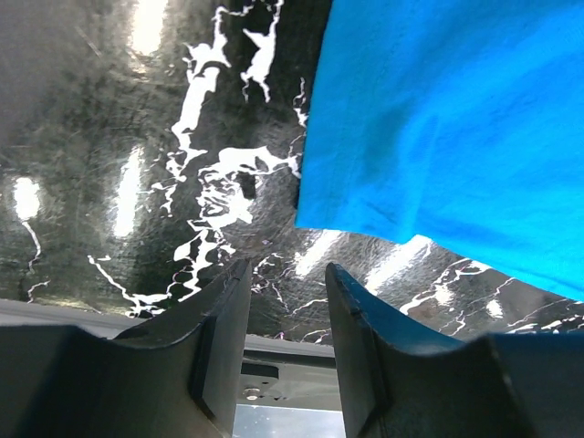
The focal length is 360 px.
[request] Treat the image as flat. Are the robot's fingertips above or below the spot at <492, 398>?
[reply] above
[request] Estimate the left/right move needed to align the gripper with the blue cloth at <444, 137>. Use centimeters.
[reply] right by 5.4 centimeters
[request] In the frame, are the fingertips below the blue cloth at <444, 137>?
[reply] yes
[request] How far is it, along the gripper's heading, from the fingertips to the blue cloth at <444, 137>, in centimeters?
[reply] approx. 1.9 centimeters
